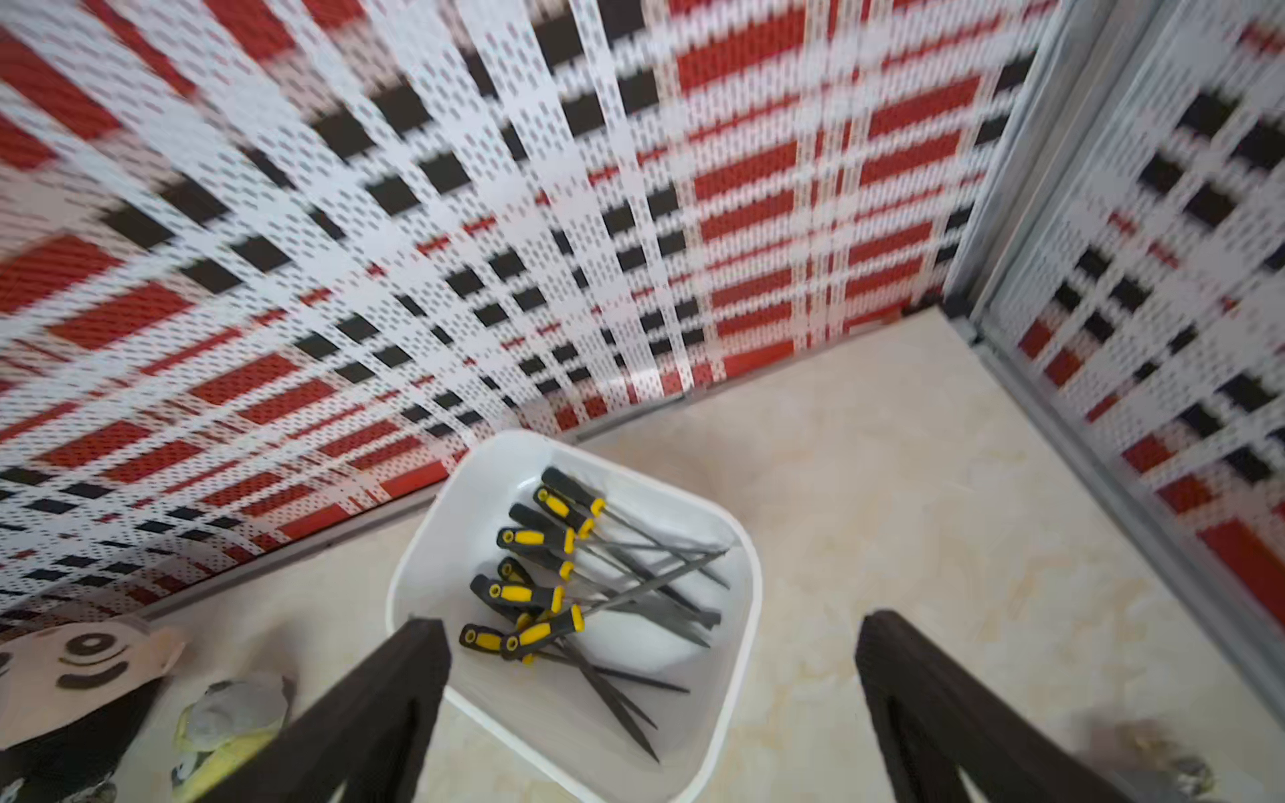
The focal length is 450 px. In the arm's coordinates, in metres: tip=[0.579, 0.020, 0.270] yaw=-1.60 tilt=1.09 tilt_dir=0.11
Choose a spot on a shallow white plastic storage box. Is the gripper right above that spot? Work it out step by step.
Shallow white plastic storage box: at (430, 549)
Spot straight below the gripper: (741, 706)
Gap right in the picture ≈ -0.222 m
Gap up in the picture ≈ 0.092 m
Picture right, in the arm's axes = (cos(yaw), sin(yaw)) = (cos(-1.60), sin(-1.60)) = (-0.029, -1.000)
Picture up, in the arm's axes = (-sin(yaw), cos(yaw)) = (1.000, -0.029)
Move = gap right · picture right + gap up · picture up = -0.222 · (-0.029, -1.000) + 0.092 · (1.000, -0.029) = (0.098, 0.219) m
Goal = tip + move = (0.579, 0.020) + (0.098, 0.219) = (0.677, 0.239) m
Length of the move = √(0.098² + 0.219²) = 0.240 m
Lined up (within 0.02 m)? 0.240 ≥ 0.02, so no
